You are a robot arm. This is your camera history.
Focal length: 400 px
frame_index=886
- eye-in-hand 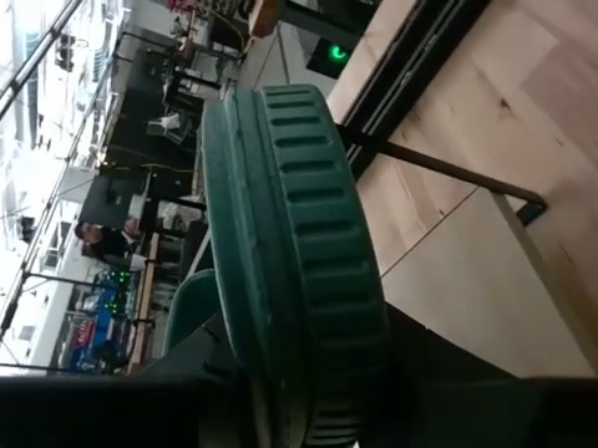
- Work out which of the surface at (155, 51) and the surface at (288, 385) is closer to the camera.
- The surface at (288, 385).
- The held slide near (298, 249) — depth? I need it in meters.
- Approx. 0.07 m.
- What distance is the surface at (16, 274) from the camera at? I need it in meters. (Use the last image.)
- Approx. 3.57 m.
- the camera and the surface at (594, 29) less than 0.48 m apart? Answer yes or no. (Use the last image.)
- Yes.
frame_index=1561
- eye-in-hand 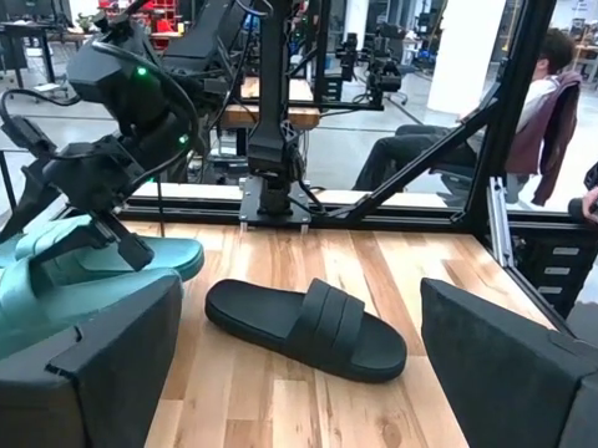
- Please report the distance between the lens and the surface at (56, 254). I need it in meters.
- Approx. 0.40 m.
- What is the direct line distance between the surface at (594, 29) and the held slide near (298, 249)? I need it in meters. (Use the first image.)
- Approx. 0.27 m.
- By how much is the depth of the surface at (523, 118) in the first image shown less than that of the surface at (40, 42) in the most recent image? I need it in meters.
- 4.74 m.
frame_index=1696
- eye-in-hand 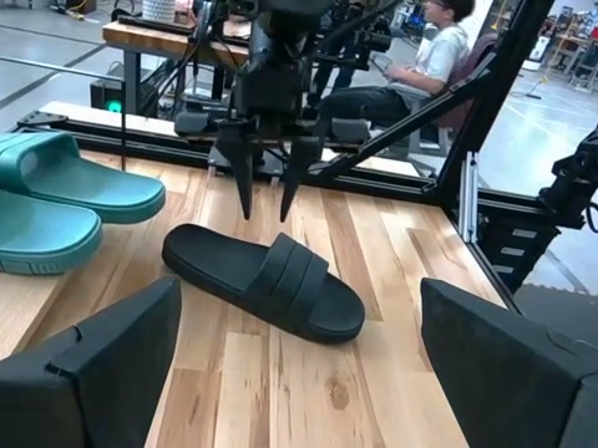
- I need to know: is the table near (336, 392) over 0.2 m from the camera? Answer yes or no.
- Yes.
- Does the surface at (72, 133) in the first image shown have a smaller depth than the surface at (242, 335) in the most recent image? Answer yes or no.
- No.
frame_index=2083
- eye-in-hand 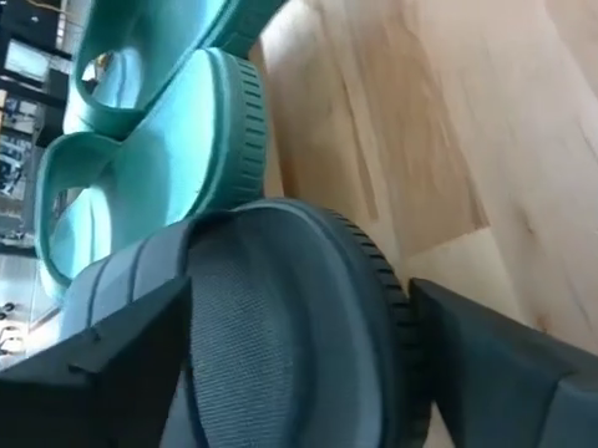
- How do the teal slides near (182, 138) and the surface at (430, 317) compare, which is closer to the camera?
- The surface at (430, 317).
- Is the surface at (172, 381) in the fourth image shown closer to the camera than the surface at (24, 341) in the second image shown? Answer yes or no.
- Yes.
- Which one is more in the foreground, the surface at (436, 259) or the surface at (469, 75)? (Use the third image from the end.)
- The surface at (436, 259).
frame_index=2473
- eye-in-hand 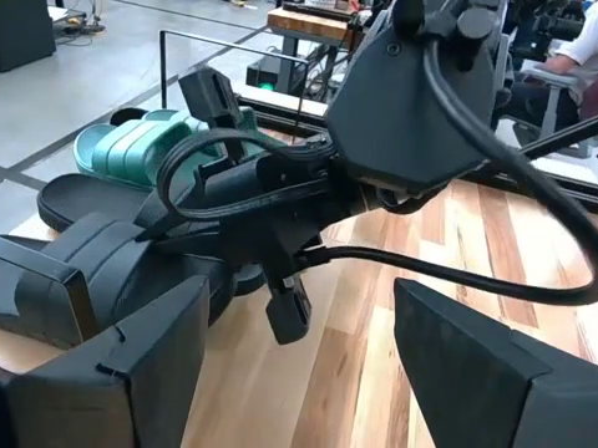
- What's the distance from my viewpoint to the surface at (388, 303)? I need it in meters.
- Approx. 0.45 m.
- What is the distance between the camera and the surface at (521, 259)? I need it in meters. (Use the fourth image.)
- Approx. 0.14 m.
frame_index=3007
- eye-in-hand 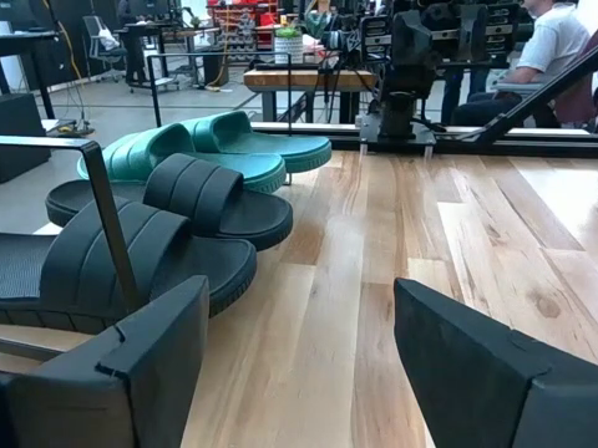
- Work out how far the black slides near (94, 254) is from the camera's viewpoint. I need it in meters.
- Approx. 0.23 m.
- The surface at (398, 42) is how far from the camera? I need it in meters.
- Approx. 0.60 m.
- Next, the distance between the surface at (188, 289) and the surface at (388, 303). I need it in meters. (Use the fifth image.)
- Approx. 0.38 m.
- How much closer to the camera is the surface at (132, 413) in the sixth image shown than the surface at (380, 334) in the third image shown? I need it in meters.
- 0.40 m.
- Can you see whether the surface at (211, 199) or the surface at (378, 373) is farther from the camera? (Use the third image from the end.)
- The surface at (211, 199).
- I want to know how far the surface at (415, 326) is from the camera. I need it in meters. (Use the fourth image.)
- Approx. 0.10 m.
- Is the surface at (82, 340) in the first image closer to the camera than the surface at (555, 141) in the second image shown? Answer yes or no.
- No.
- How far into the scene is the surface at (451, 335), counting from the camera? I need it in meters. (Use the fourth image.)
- Approx. 0.09 m.
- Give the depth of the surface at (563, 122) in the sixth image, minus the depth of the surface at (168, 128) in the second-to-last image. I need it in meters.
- 1.57 m.
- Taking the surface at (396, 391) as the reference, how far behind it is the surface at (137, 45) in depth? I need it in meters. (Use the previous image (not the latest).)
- Approx. 3.29 m.
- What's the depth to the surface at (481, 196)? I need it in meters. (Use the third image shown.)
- Approx. 0.79 m.
